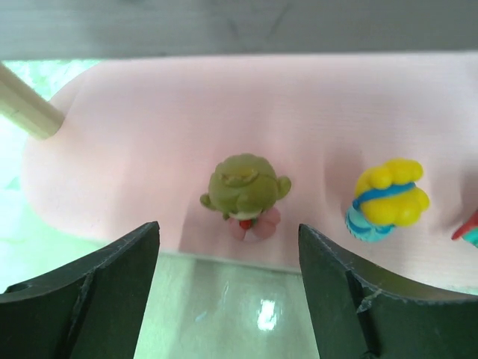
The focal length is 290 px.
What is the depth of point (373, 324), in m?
0.064
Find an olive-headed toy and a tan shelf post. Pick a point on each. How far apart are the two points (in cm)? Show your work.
Olive-headed toy: at (243, 187), depth ≈ 13.4 cm
Tan shelf post: at (26, 112), depth ≈ 21.7 cm
Gap in the image plane ≈ 17.2 cm
Depth gap = 21.7 - 13.4 = 8.3 cm
Total distance = √(gap in the image plane² + depth gap²) = √(17.2² + 8.3²) = 19.1 cm
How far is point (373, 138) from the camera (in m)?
0.191
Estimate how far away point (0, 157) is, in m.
0.281
